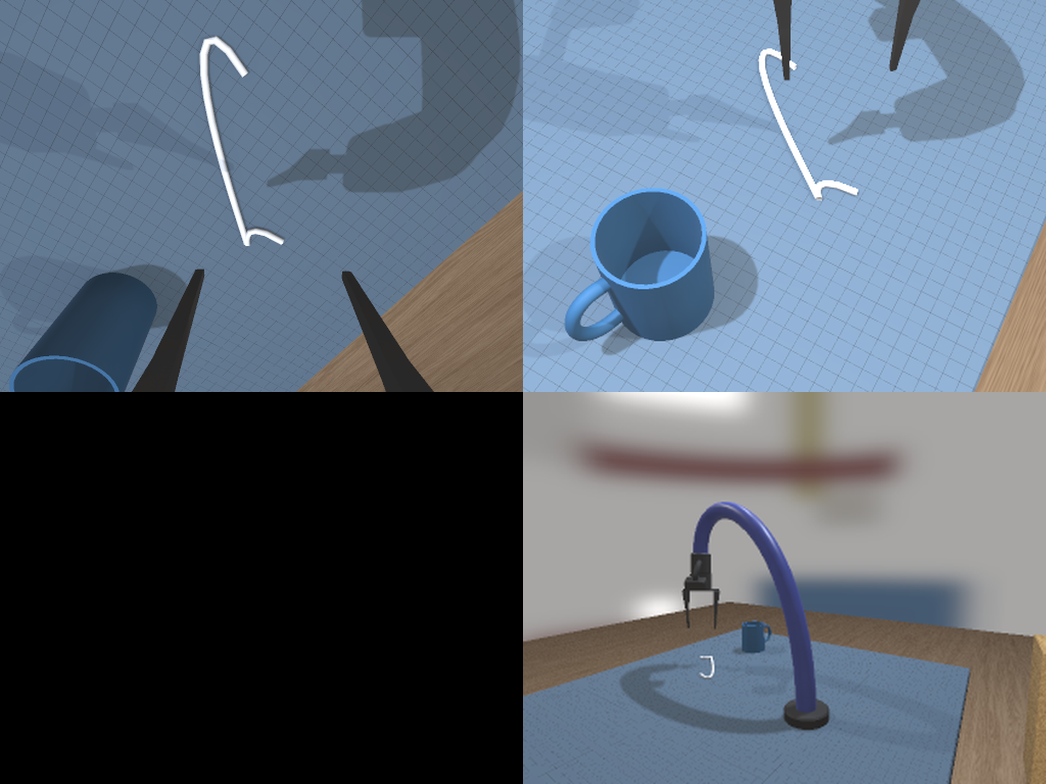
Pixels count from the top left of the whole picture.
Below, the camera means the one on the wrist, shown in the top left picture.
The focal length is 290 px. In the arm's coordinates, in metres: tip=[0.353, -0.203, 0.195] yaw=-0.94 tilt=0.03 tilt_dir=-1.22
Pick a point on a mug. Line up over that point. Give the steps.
Mug: pixel (91, 339)
Spot straight below the gripper: (265, 199)
Offset right in the image ≈ -0.126 m
Offset up in the image ≈ -0.080 m
Image right, in the arm's axes = (cos(yaw), sin(yaw)) = (cos(-0.94), sin(-0.94)) = (0.590, -0.808)
Image up, in the arm's axes = (-sin(yaw), cos(yaw)) = (0.808, 0.590)
Move = offset right · image right + offset up · image up = -0.126 · (0.590, -0.808) + (-0.080) · (0.808, 0.590) = (-0.139, 0.055) m
Target = tip + move = (0.353, -0.203) + (-0.139, 0.055) = (0.214, -0.148) m
Distance to move = √((-0.139)² + 0.055²) = 0.149 m
Lined up already (within 0.02 m)? 0.149 ≥ 0.02, so no
